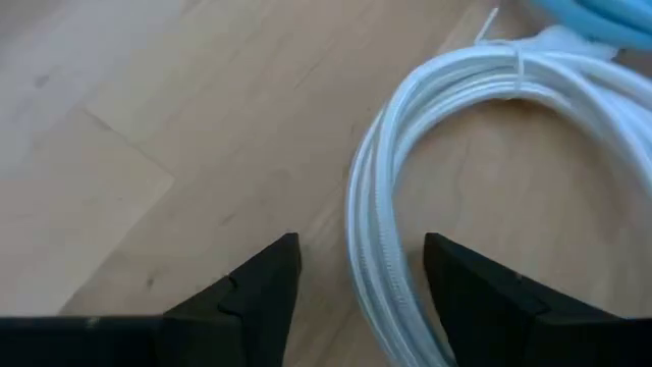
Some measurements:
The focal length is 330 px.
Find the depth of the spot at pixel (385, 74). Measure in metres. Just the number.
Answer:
0.116
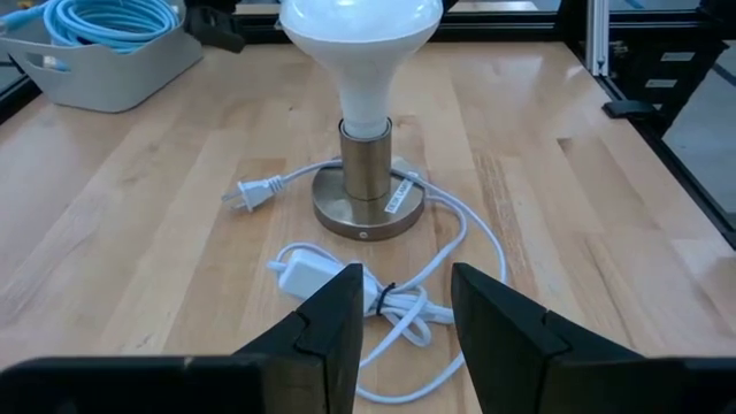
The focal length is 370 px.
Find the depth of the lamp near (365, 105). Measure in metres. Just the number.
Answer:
0.244
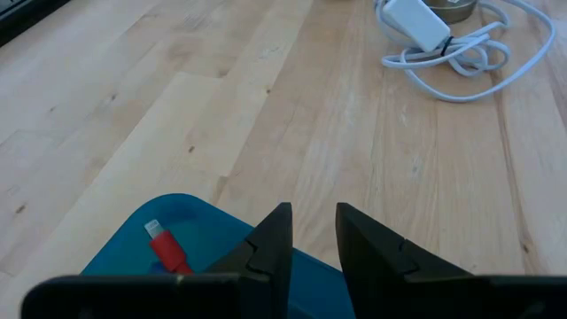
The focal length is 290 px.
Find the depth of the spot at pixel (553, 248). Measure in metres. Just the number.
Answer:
0.167
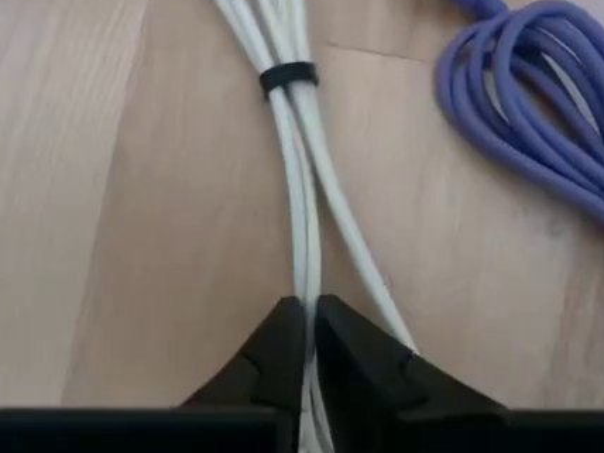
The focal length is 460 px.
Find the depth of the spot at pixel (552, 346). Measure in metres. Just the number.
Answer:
0.111
